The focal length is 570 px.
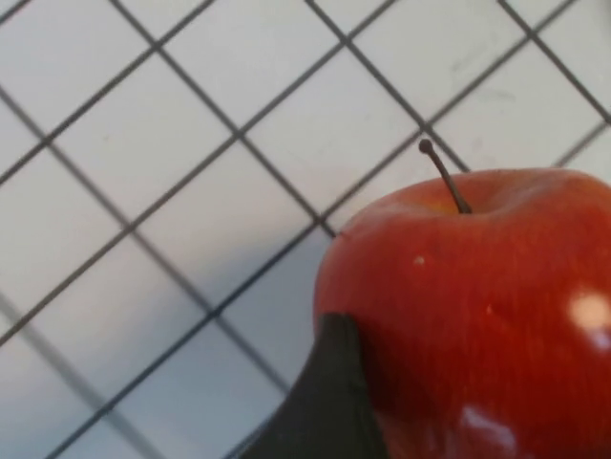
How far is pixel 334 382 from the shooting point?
0.270ft

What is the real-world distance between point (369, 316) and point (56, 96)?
0.152 m

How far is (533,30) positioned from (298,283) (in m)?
0.119

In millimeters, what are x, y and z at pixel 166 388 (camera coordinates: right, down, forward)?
(-46, 52, 198)

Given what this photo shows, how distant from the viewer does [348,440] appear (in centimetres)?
6.6

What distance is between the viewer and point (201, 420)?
0.198 metres

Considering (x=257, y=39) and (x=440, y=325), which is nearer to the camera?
(x=440, y=325)

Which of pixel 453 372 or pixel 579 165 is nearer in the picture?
pixel 453 372

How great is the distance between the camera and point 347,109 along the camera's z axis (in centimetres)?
20.1

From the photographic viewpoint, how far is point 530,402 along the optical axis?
0.085 meters

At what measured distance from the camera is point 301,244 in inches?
7.83

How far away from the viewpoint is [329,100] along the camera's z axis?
0.201 metres

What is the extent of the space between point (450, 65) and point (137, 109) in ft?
0.357

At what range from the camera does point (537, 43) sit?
202 mm

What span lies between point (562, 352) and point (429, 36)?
0.144 metres

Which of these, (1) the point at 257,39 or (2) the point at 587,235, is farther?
(1) the point at 257,39

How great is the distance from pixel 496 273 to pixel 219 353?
127 mm

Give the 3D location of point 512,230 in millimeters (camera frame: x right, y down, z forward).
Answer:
(35, -1, 95)

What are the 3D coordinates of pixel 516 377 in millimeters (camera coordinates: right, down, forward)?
(32, 21, 86)

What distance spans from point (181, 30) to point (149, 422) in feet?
0.444

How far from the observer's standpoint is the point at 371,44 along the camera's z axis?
202mm
